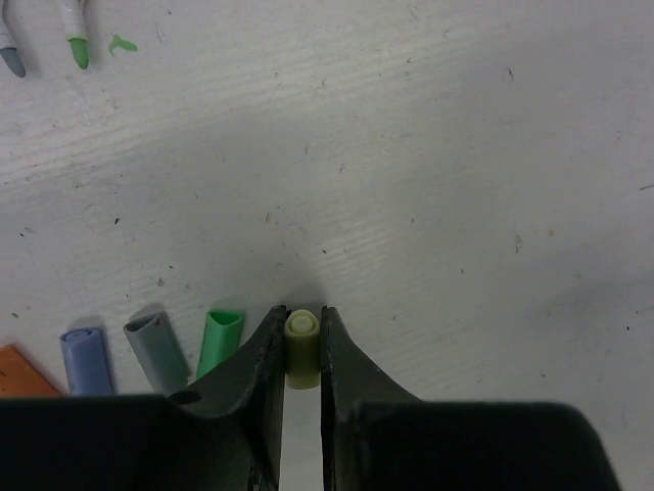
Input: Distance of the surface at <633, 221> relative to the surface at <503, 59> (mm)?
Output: 92 mm
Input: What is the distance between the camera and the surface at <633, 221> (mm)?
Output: 170 mm
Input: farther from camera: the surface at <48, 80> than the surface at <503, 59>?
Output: no
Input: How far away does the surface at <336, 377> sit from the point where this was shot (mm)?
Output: 84 mm
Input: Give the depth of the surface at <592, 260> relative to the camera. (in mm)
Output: 171 mm
